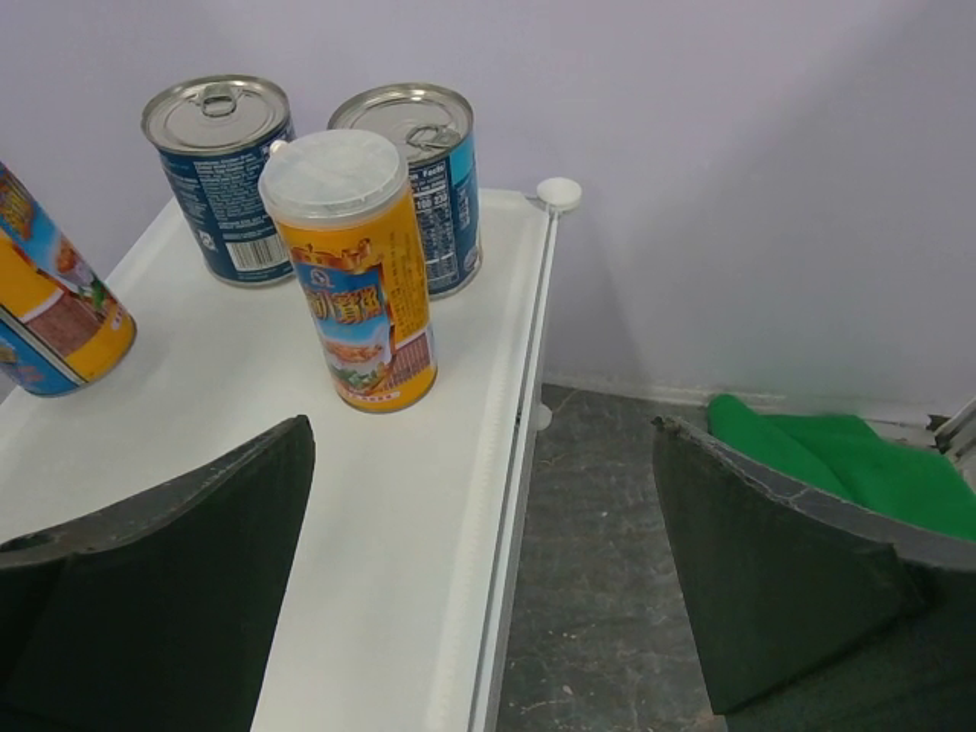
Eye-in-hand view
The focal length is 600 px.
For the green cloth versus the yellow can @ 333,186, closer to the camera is the yellow can.
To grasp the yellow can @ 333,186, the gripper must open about 2.3 inches.
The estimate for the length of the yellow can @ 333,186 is 6.0 inches.
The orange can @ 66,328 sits 11.3 inches from the camera.
